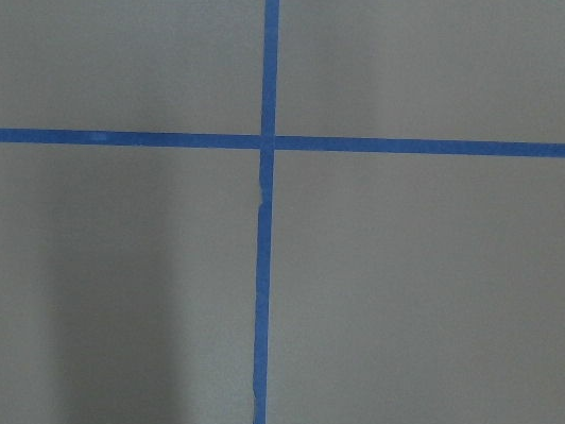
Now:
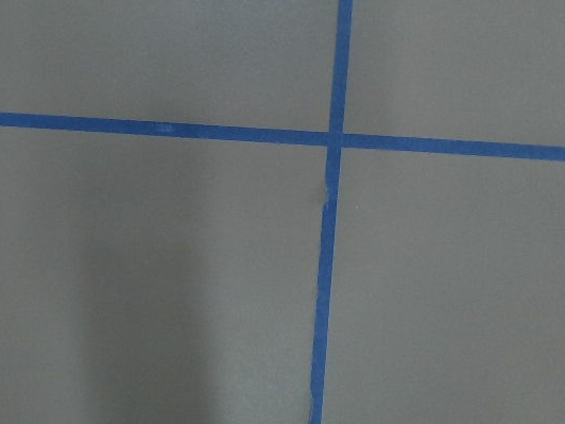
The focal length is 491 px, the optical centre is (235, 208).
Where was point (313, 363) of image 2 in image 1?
[255, 364]
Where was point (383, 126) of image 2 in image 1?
[314, 128]
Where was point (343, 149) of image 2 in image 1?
[275, 151]
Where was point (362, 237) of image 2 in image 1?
[298, 237]
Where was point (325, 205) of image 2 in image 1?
[260, 207]
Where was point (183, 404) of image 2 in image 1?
[127, 411]
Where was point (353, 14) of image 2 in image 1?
[279, 18]
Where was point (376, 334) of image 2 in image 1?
[316, 332]
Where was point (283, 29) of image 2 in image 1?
[211, 35]
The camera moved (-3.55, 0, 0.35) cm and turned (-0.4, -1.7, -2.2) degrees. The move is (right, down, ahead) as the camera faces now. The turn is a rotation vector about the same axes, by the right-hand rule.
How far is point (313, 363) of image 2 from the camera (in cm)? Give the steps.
Same point in image 1: (255, 364)
Lens distortion: small
With the camera's turn undone = (255, 364) rotated by (0.4, 1.7, 2.2) degrees = (264, 361)
Disparity in x = 264 - 313 = -49 px
Pixels from centre = 264 - 235 = 29 px
Depth = (focal length * move right - pixels from centre * move ahead) / disparity = (491 * (-3.55) - 29 * 0.35) / (-49) = (-1743.05 - 10.15) / (-49) = -1753.2 / (-49) = 35.8 cm
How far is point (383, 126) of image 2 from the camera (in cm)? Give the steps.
Same point in image 1: (314, 128)
Lens distortion: small
With the camera's turn undone = (314, 128) rotated by (0.4, 1.7, 2.2) degrees = (332, 127)
Disparity in x = 332 - 383 = -51 px
Pixels from centre = 332 - 235 = 97 px
Depth = (focal length * move right - pixels from centre * move ahead) / disparity = (491 * (-3.55) - 97 * 0.35) / (-51) = (-1743.05 - 33.95) / (-51) = -1777 / (-51) = 34.8 cm
